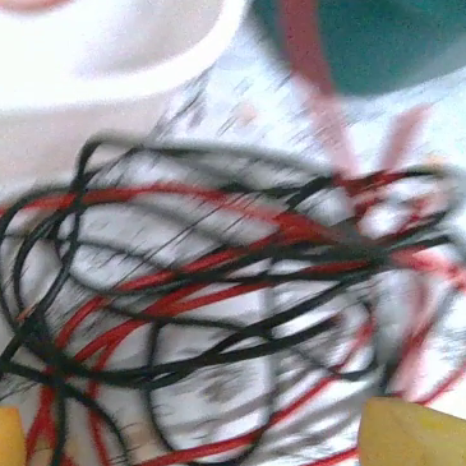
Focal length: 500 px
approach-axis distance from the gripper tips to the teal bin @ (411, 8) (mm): 105
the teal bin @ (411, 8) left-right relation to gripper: right
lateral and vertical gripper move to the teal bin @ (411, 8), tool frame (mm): 71 right / 71 up
